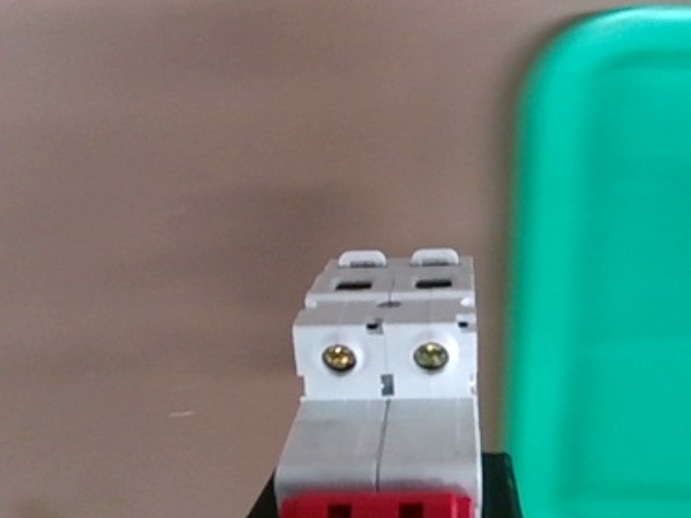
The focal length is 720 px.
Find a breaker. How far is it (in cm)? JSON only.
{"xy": [380, 466], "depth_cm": 12.5}
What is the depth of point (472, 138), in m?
0.280
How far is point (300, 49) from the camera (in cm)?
27.0
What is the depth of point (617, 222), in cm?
29.0
